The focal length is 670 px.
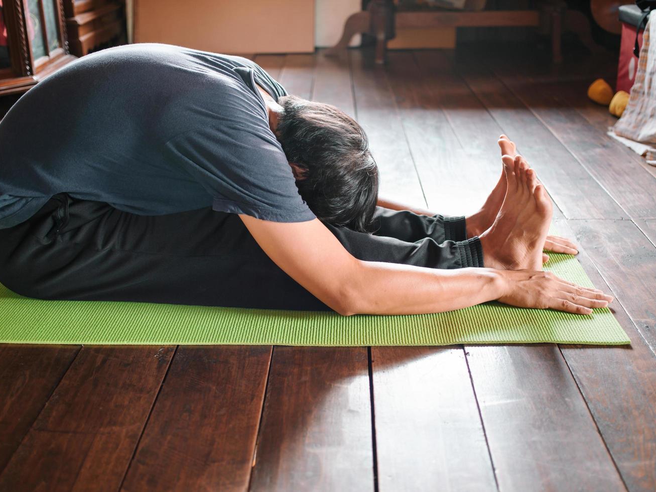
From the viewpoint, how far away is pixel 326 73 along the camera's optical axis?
154 inches

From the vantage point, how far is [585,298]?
4.89ft

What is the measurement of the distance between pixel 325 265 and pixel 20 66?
7.70 ft

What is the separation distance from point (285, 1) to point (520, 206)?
332cm

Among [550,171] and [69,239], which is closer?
[69,239]

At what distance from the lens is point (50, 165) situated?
1278mm

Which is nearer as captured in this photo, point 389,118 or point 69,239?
point 69,239

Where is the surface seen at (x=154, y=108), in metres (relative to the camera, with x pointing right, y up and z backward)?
(-0.31, 0.24, -1.19)

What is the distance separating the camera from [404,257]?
1.51 metres

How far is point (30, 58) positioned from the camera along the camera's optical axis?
9.86 feet

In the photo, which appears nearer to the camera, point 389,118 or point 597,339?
point 597,339

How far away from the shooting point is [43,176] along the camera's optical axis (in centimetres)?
128

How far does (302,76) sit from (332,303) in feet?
8.79

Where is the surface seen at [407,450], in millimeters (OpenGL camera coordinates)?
(128, -328, -1082)

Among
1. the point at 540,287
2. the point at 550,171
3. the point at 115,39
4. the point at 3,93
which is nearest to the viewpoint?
the point at 540,287

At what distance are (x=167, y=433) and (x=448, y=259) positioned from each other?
742mm

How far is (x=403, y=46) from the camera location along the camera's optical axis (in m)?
4.67

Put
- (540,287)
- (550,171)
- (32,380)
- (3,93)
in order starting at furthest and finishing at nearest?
1. (3,93)
2. (550,171)
3. (540,287)
4. (32,380)

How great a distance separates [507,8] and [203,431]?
13.1 feet

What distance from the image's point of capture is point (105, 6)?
4.16 meters

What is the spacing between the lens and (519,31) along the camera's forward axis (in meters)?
4.74

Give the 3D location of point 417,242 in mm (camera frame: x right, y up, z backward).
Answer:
(207, 9, -1551)

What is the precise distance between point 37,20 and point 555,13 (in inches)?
114
